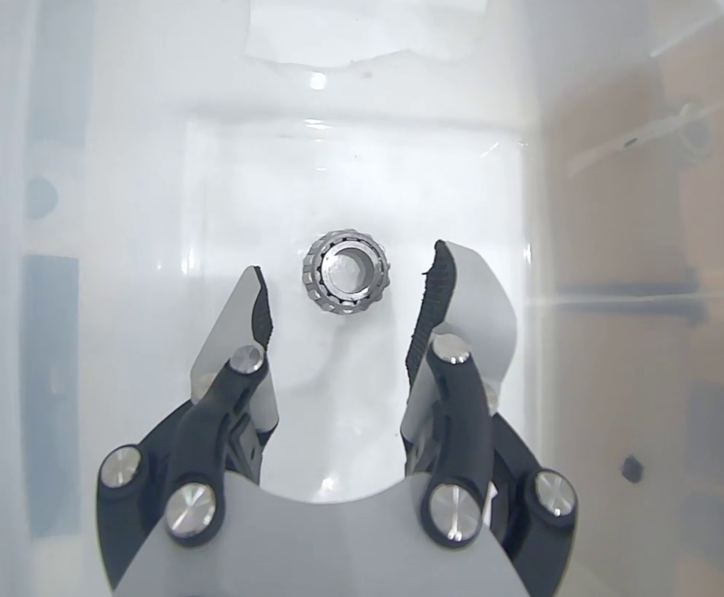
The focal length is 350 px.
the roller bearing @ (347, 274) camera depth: 15.7 cm.
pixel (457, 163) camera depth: 17.3 cm.
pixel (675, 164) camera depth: 11.4 cm.
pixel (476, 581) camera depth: 5.3 cm.
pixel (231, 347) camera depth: 9.0 cm.
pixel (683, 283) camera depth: 11.6 cm.
